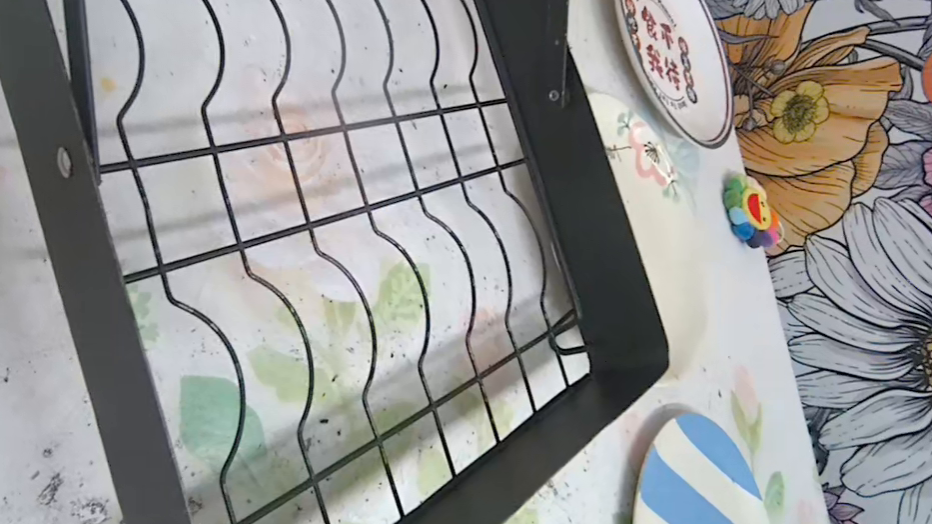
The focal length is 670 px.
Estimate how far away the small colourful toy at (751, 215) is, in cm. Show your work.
Actual span ≈ 7.6 cm
Opposite edges: (732, 176), (770, 251)
Apparent span = √((770 - 732)² + (251 - 176)²) = 84 px
Depth = focal length × actual span / apparent span = 670 × 7.6 / 84 = 60.6 cm
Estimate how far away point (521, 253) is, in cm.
40.9
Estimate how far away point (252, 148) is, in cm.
29.6
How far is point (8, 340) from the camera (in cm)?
22.5
